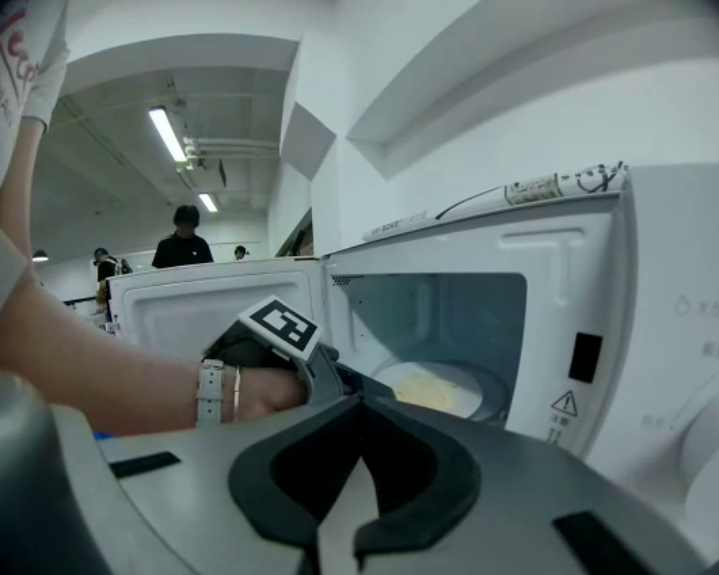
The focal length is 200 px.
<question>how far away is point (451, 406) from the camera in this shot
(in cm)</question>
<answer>22.1 cm</answer>
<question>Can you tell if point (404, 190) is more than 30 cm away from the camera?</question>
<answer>yes</answer>
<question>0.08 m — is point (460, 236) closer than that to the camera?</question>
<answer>no</answer>
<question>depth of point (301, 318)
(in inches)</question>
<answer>7.7 in</answer>
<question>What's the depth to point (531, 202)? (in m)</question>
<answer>0.075 m</answer>
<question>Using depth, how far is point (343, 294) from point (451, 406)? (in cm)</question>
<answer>23.3 cm</answer>
